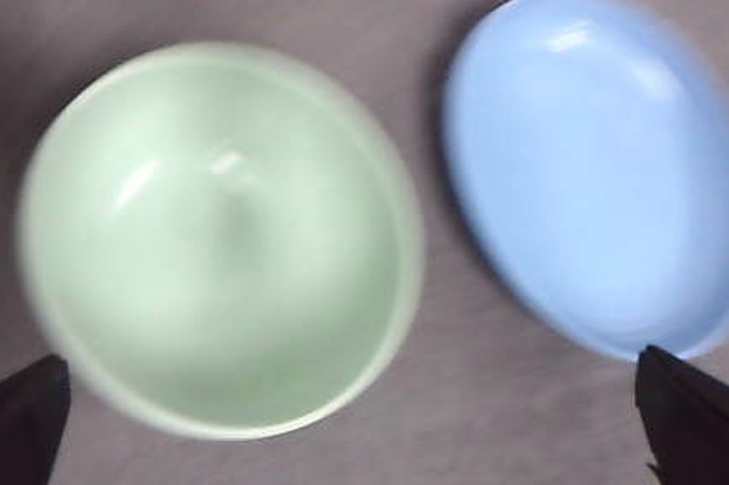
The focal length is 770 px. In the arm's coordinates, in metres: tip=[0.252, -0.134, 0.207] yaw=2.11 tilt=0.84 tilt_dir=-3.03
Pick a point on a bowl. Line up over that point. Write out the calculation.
Bowl: at (222, 240)
Going straight down, the gripper lands at: (144, 448)
Gap right in the image ≈ 0.023 m
Gap up in the image ≈ 0.082 m
Image right, in the arm's axes = (cos(yaw), sin(yaw)) = (cos(2.11), sin(2.11)) = (-0.513, 0.858)
Image up, in the arm's axes = (-sin(yaw), cos(yaw)) = (-0.858, -0.513)
Move = gap right · image right + gap up · image up = 0.023 · (-0.513, 0.858) + 0.082 · (-0.858, -0.513) = (-0.082, -0.022) m
Target = tip + move = (0.252, -0.134) + (-0.082, -0.022) = (0.170, -0.156) m
Length of the move = √((-0.082)² + (-0.022)²) = 0.085 m
Already lined up (within 0.02 m)? 0.085 ≥ 0.02, so no
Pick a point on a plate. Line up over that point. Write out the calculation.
Plate: at (606, 168)
Going straight down, the gripper lands at: (144, 448)
Gap right in the image ≈ 0.230 m
Gap up in the image ≈ 0.148 m
Image right, in the arm's axes = (cos(yaw), sin(yaw)) = (cos(2.11), sin(2.11)) = (-0.513, 0.858)
Image up, in the arm's axes = (-sin(yaw), cos(yaw)) = (-0.858, -0.513)
Move = gap right · image right + gap up · image up = 0.230 · (-0.513, 0.858) + 0.148 · (-0.858, -0.513) = (-0.245, 0.121) m
Target = tip + move = (0.252, -0.134) + (-0.245, 0.121) = (0.007, -0.013) m
Length of the move = √((-0.245)² + 0.121²) = 0.273 m
Already lined up (within 0.02 m)? 0.273 ≥ 0.02, so no
